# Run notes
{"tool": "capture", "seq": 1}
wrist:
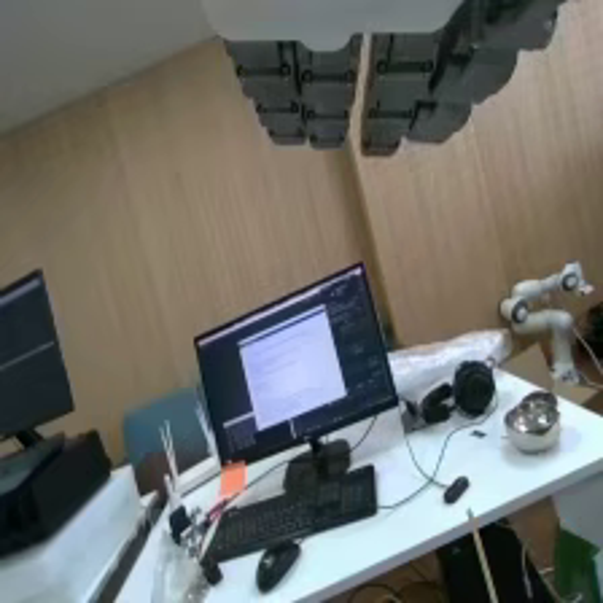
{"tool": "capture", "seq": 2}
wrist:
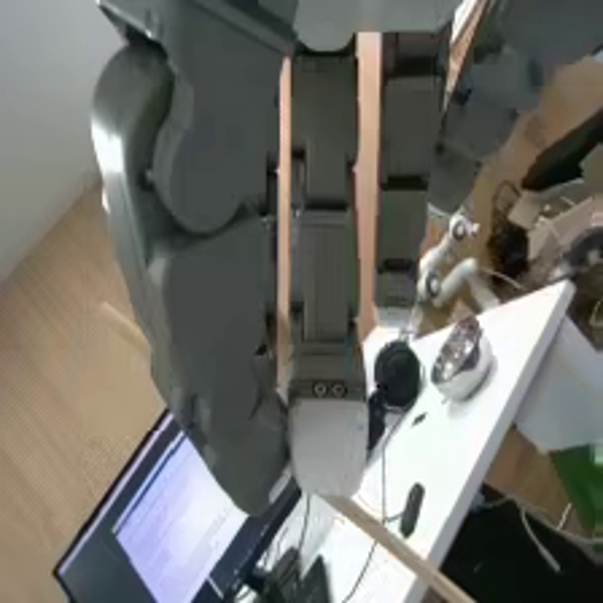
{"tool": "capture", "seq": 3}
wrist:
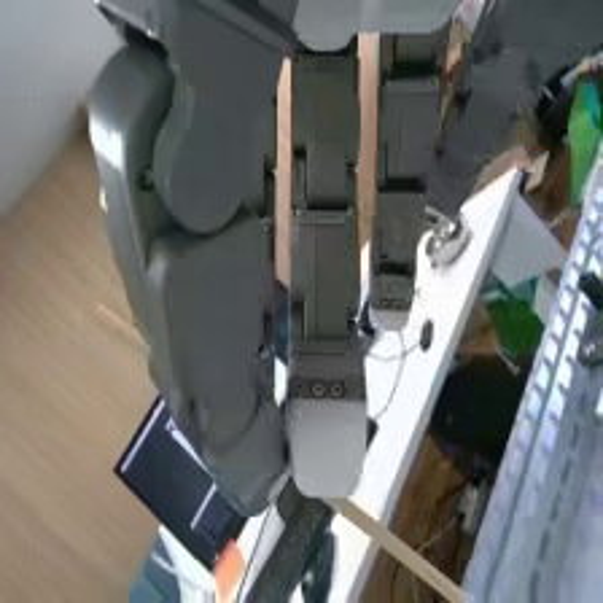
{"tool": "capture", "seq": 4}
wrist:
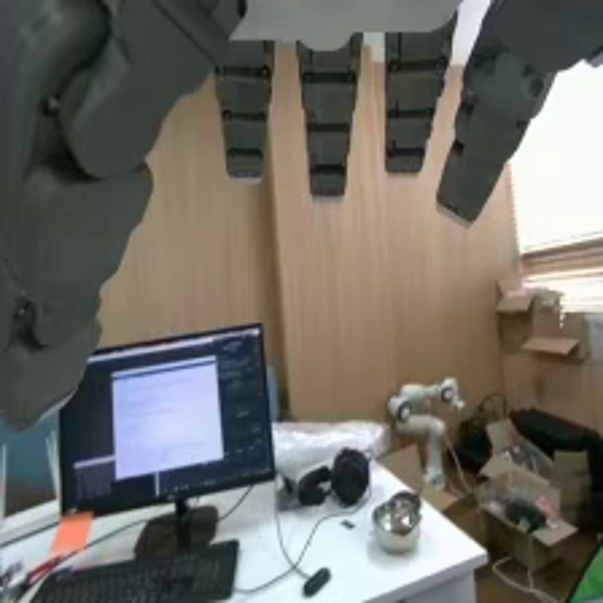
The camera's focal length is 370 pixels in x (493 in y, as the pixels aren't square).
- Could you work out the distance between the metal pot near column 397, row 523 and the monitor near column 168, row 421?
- about 60.3 cm
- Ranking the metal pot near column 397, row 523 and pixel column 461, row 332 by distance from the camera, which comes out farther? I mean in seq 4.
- pixel column 461, row 332
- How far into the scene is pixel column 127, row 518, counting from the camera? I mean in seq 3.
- about 222.0 cm
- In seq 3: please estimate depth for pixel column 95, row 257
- about 244.8 cm
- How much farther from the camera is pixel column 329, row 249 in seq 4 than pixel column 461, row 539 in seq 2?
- 191.4 cm
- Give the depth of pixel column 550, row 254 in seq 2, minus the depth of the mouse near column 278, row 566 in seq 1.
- 108.5 cm
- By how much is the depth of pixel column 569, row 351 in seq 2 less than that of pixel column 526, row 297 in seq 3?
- 50.9 cm
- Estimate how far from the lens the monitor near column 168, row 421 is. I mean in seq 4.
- about 97.2 cm
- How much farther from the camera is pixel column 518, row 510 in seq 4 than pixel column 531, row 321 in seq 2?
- 132.9 cm
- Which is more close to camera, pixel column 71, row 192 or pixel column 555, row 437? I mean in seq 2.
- pixel column 555, row 437
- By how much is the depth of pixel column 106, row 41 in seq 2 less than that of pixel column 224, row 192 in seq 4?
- 84.6 cm
